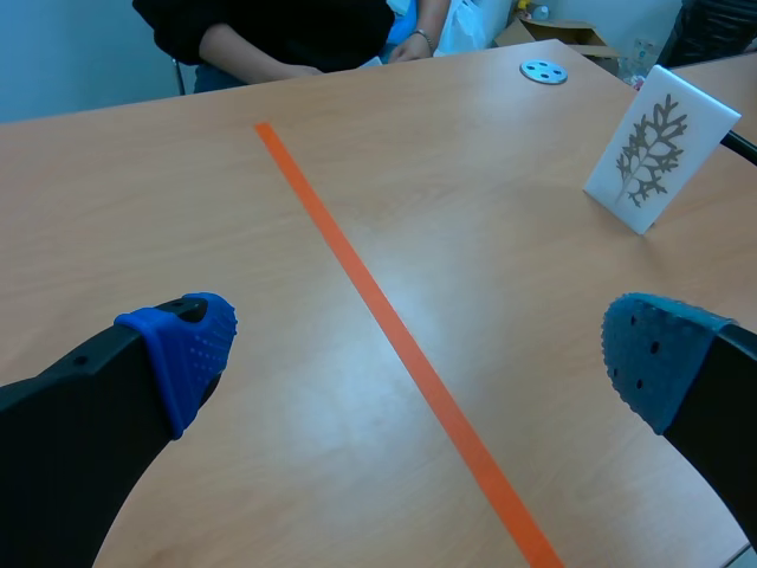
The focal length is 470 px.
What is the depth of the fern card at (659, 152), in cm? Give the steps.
Real size ≈ 14.7 cm
Edges: (620, 218), (699, 88)
Apparent size = √((699 - 620)² + (218 - 88)²) = 152 px
Distance = focal length · real size / apparent size = 470 · 14.7 / 152 = 45.5 cm
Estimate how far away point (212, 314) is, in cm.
10.2
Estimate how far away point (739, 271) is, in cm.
49.6
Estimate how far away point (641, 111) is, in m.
0.47
